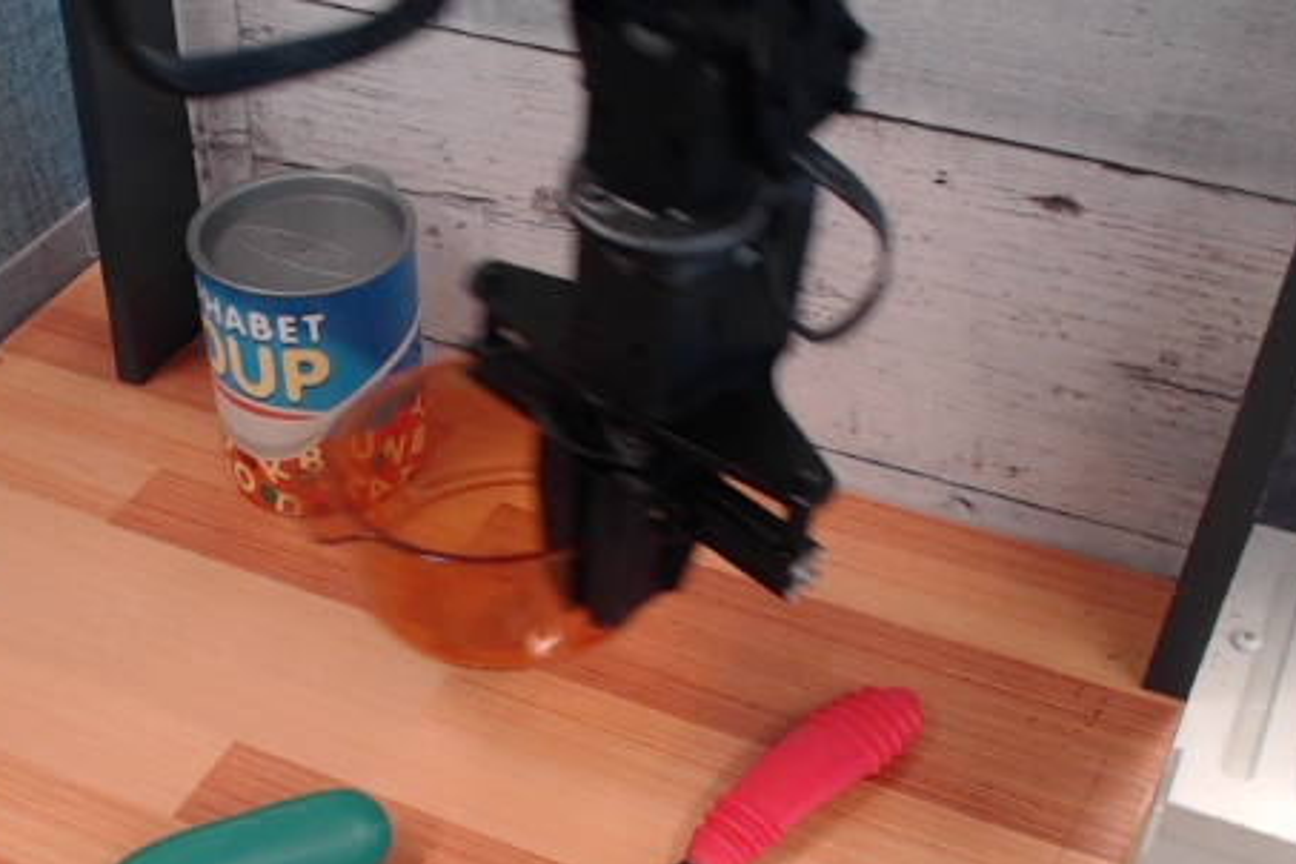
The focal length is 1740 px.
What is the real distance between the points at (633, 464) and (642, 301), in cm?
4.0
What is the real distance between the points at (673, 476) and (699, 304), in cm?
3.9
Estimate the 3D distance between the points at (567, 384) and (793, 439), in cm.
5.6
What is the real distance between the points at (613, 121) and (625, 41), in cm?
1.6
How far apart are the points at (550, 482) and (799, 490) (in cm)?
6.7
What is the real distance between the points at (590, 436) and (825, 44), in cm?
10.0
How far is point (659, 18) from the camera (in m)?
0.320
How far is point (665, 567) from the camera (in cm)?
41.5
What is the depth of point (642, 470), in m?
0.377
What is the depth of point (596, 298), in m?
0.360
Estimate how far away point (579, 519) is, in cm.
40.6
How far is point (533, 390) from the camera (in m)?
0.402
